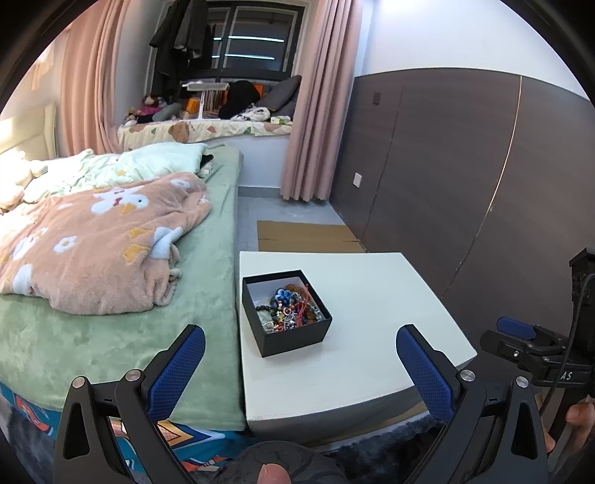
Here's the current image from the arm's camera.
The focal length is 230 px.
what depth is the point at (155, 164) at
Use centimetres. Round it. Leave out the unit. 74
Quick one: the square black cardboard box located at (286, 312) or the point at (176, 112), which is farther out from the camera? point at (176, 112)
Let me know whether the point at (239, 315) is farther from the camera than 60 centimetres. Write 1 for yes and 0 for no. 0
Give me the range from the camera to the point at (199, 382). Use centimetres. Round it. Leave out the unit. 26
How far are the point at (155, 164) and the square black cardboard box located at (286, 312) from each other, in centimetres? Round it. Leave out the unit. 83
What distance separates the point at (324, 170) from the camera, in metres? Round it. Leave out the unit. 1.78
